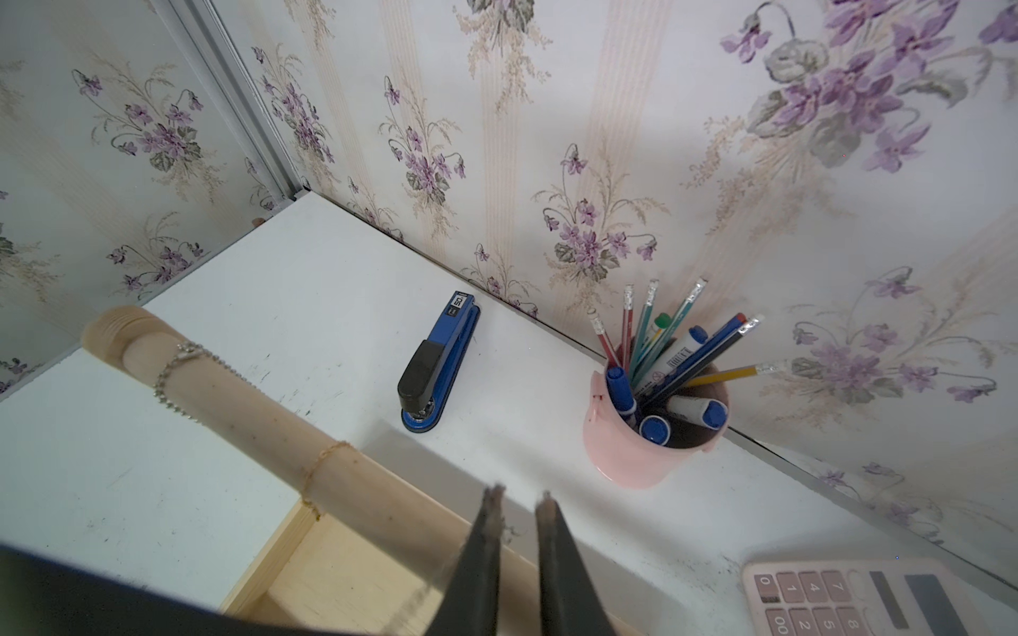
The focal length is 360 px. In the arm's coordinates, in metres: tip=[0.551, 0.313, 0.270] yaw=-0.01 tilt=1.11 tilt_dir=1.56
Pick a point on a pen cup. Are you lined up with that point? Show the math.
Pen cup: pixel (631, 460)
Spot straight below the gripper: (513, 577)
Error right in the picture ≈ 0.093 m
Error up in the picture ≈ 0.070 m
Picture right, in the arm's axes = (cos(yaw), sin(yaw)) = (cos(-0.01), sin(-0.01)) = (1.000, -0.010)
Picture up, in the arm's axes = (-sin(yaw), cos(yaw)) = (0.010, 1.000)
Move = error right × picture right + error up × picture up = 0.093 × (1.000, -0.010) + 0.070 × (0.010, 1.000) = (0.094, 0.069) m
Goal = tip + move = (0.551, 0.313) + (0.094, 0.069) = (0.645, 0.382) m
Length of the move = √(0.094² + 0.069²) = 0.117 m
Lined up (within 0.02 m)? 0.117 ≥ 0.02, so no
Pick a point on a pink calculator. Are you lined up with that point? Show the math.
Pink calculator: pixel (896, 597)
Spot straight below the gripper: (513, 577)
Error right in the picture ≈ 0.294 m
Error up in the picture ≈ -0.011 m
Picture right, in the arm's axes = (cos(yaw), sin(yaw)) = (cos(-0.01), sin(-0.01)) = (1.000, -0.010)
Picture up, in the arm's axes = (-sin(yaw), cos(yaw)) = (0.010, 1.000)
Move = error right × picture right + error up × picture up = 0.294 × (1.000, -0.010) + (-0.011) × (0.010, 1.000) = (0.294, -0.014) m
Goal = tip + move = (0.551, 0.313) + (0.294, -0.014) = (0.845, 0.299) m
Length of the move = √(0.294² + (-0.014)²) = 0.294 m
Lined up (within 0.02 m)? 0.294 ≥ 0.02, so no
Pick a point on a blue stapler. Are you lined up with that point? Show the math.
Blue stapler: pixel (429, 376)
Spot straight below the gripper: (513, 577)
Error right in the picture ≈ -0.081 m
Error up in the picture ≈ 0.145 m
Picture right, in the arm's axes = (cos(yaw), sin(yaw)) = (cos(-0.01), sin(-0.01)) = (1.000, -0.010)
Picture up, in the arm's axes = (-sin(yaw), cos(yaw)) = (0.010, 1.000)
Move = error right × picture right + error up × picture up = -0.081 × (1.000, -0.010) + 0.145 × (0.010, 1.000) = (-0.080, 0.146) m
Goal = tip + move = (0.551, 0.313) + (-0.080, 0.146) = (0.471, 0.459) m
Length of the move = √((-0.080)² + 0.146²) = 0.166 m
Lined up (within 0.02 m)? 0.166 ≥ 0.02, so no
